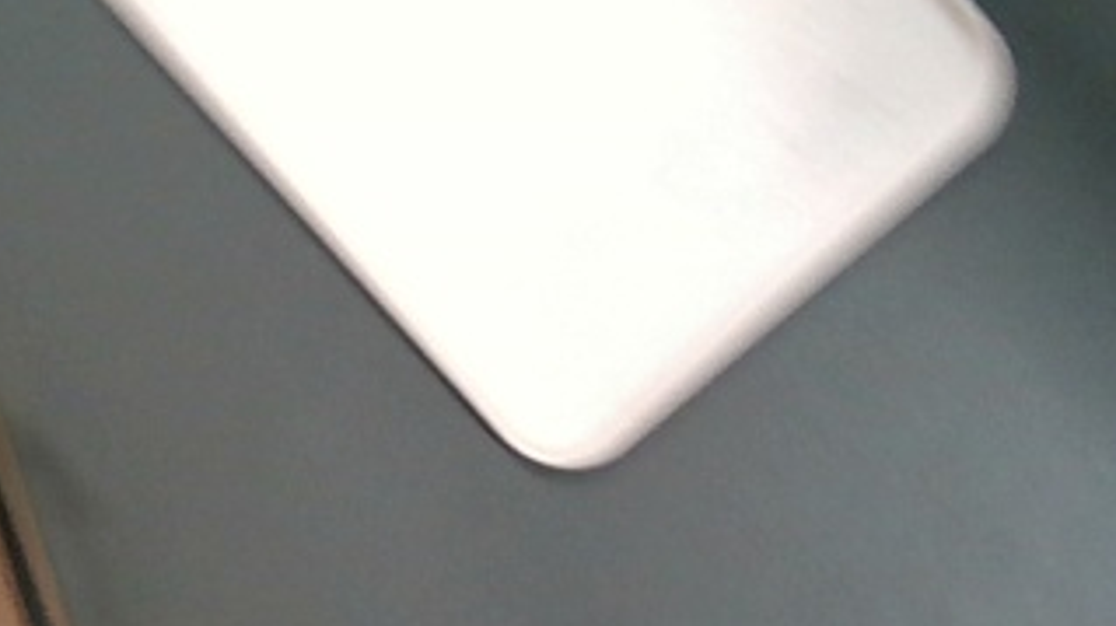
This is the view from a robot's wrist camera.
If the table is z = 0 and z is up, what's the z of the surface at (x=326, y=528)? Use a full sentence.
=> The surface at (x=326, y=528) is 0.0 cm above the table.
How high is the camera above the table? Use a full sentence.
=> The camera is 59.4 cm above the table.
